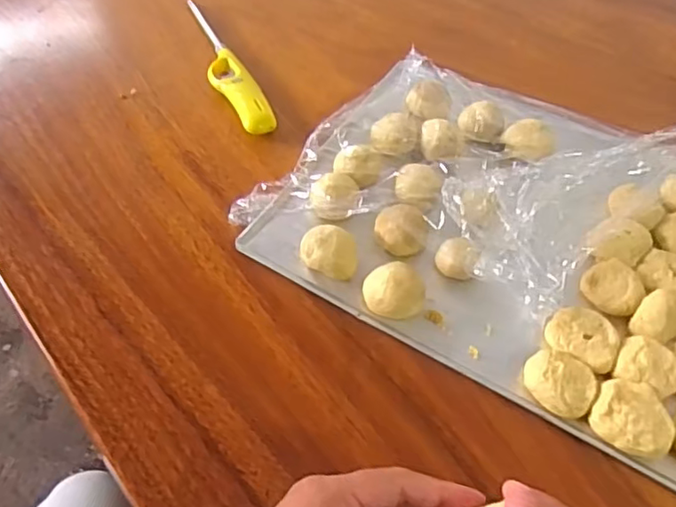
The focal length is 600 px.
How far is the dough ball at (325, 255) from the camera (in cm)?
48.4
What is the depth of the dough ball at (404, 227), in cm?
49.9
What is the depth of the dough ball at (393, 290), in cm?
46.0
